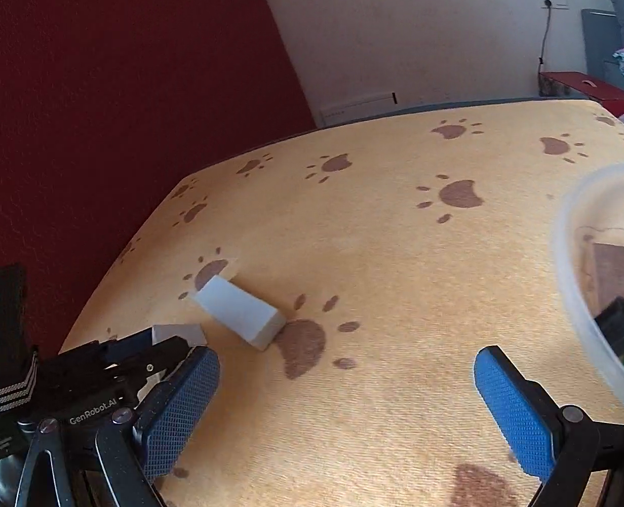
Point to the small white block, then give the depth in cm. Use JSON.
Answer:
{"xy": [181, 330], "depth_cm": 22.6}

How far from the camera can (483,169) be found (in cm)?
25.7

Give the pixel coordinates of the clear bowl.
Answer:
[568,226]

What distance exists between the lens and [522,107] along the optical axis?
0.32m

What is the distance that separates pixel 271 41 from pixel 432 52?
752 millimetres

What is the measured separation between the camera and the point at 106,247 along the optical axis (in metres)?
0.45

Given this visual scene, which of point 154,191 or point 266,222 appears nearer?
point 266,222

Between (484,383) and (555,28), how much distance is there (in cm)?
173.1

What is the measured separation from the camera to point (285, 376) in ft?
0.61

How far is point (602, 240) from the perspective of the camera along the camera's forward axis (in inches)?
5.97

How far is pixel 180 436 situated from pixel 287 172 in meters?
0.36

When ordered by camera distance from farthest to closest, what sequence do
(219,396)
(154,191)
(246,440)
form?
(154,191) > (219,396) > (246,440)

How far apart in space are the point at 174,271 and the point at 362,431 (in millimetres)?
278

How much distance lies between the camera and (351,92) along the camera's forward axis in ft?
4.72

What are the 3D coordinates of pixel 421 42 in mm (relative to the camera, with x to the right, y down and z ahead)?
(484, -1003, 1166)

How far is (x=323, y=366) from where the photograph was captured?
181mm

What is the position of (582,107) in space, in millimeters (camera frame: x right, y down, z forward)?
(375, -215, 281)

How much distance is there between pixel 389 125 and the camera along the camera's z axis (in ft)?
1.32

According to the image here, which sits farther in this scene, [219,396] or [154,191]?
[154,191]
